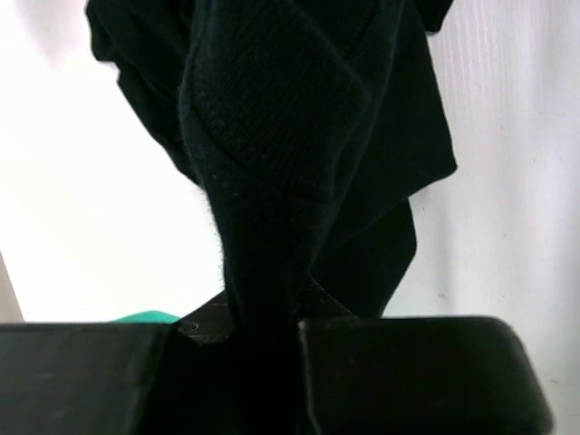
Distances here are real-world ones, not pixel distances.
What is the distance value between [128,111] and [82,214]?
147 mm

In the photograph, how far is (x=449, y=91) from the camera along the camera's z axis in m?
0.24

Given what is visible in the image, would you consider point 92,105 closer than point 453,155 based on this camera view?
No

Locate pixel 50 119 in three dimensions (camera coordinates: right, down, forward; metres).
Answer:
(-0.274, -0.117, 0.397)

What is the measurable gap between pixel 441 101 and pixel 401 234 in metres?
0.10

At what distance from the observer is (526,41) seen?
0.718 feet

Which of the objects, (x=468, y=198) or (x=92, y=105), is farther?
(x=92, y=105)

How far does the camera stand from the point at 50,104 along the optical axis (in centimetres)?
39.1

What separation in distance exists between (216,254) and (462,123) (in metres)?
0.24

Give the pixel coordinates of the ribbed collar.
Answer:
(273, 181)

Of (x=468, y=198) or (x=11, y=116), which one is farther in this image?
(x=11, y=116)

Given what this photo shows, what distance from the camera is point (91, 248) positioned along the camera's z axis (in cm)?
42.4

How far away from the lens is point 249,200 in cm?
6.8

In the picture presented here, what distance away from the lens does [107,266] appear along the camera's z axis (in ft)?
1.38

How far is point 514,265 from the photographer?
25.3 centimetres

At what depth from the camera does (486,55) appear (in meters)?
0.23

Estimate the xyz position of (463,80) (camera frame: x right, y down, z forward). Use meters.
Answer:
(0.115, -0.096, 0.237)
